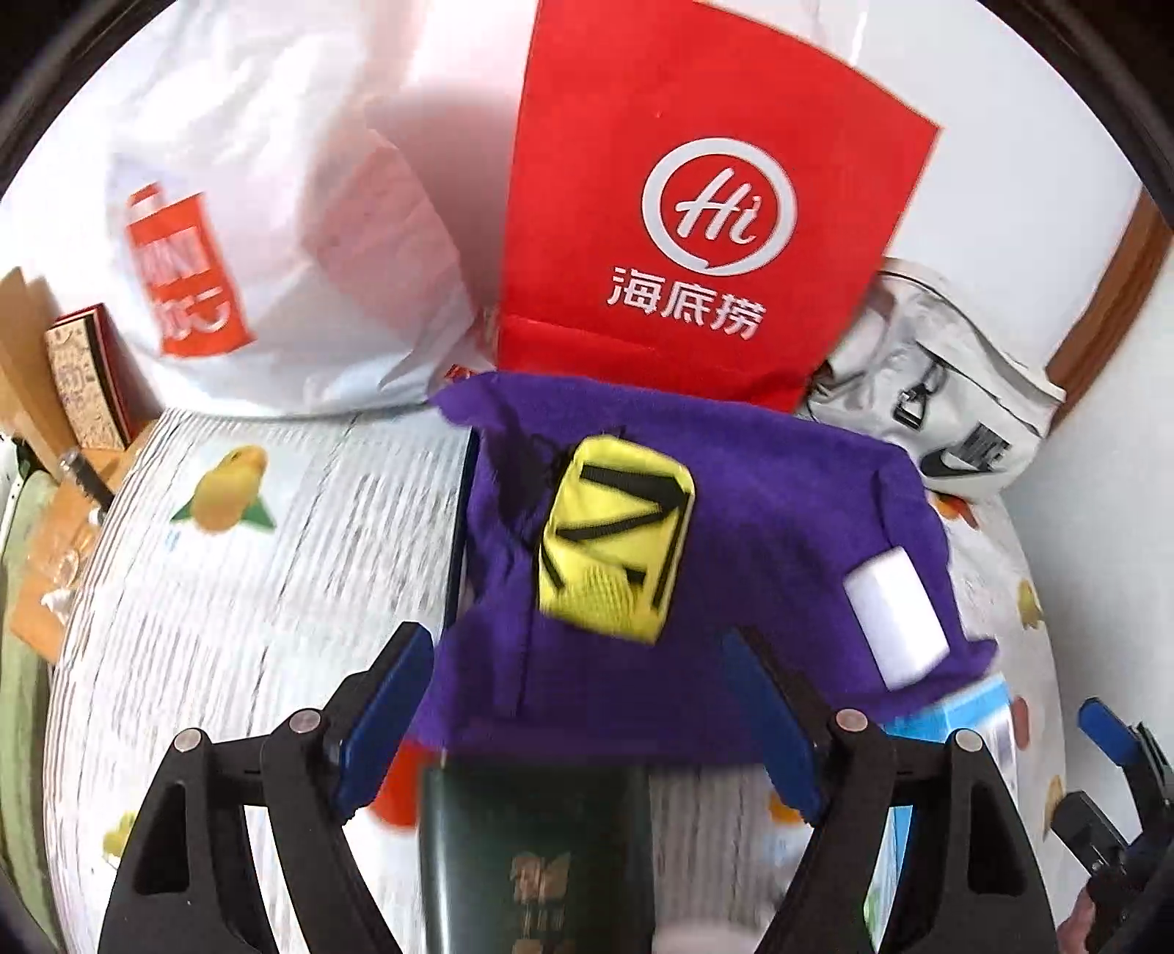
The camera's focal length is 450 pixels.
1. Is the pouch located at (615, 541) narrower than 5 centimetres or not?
no
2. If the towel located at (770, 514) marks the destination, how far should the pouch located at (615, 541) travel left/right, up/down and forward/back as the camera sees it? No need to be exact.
right 11 centimetres, up 1 centimetre, forward 6 centimetres
